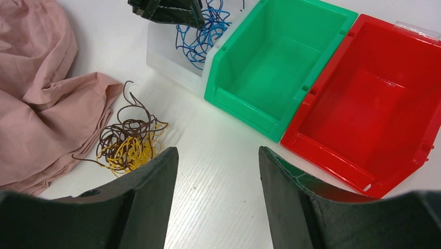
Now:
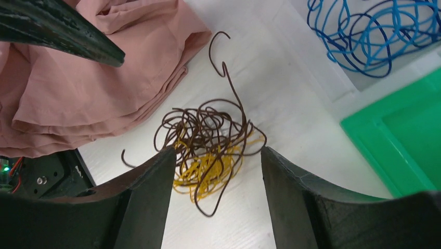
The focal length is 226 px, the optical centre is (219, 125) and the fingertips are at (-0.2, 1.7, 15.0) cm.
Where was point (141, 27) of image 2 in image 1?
[74, 95]
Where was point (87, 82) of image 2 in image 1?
[38, 139]
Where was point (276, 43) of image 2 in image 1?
[161, 76]
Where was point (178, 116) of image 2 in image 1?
[108, 131]
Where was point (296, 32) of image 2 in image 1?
[168, 66]
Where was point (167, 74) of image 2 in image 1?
[98, 116]
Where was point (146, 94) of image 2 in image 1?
[86, 134]
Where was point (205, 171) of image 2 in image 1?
[137, 156]
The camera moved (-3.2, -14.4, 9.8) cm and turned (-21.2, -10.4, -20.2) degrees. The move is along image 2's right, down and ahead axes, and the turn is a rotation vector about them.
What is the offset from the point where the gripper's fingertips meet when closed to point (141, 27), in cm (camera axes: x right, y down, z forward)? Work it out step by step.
Same point in image 1: (74, 95)
Lens distortion: small
Without the rotation = (74, 95) rotated by (21.2, 10.4, 20.2) degrees = (143, -37)
Shift in y = -37 − 27 = -64 px
Pixels from centre = -37 − 125 = -162 px
Depth = (focal length × move down − pixels from centre × move ahead) ÷ shift = (226 × (-14.4) − (-162) × 9.8) ÷ (-64) = (-3254.4 − (-1587.6)) ÷ (-64) = -1666.8 ÷ (-64) = 26.0 cm
Right of the camera ≈ -9.1 cm
Down from the camera ≈ -11.3 cm
Offset = (right, down, depth) − fingertips = (-9.1, -11.3, 26.0) − (-0.2, 1.7, 15.0) = (-8.9, -13.0, 11.0) cm
Is that point where the fingertips would close? no
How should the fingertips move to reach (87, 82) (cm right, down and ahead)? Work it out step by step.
Same point in image 1: (38, 139)
Lens distortion: small
Without the rotation = (38, 139) rotated by (21.2, 10.4, 20.2) degrees = (104, 2)
Shift in y = 2 − 82 = -80 px
Pixels from centre = 2 − 125 = -123 px
Depth = (focal length × move down − pixels from centre × move ahead) ÷ shift = (226 × (-14.4) − (-123) × 9.8) ÷ (-80) = (-3254.4 − (-1205.4)) ÷ (-80) = -2049 ÷ (-80) = 25.6 cm
Right of the camera ≈ -15.2 cm
Down from the camera ≈ -4.9 cm
Offset = (right, down, depth) − fingertips = (-15.2, -4.9, 25.6) − (-0.2, 1.7, 15.0) = (-15.0, -6.6, 10.6) cm
Is that point where the fingertips would close? no
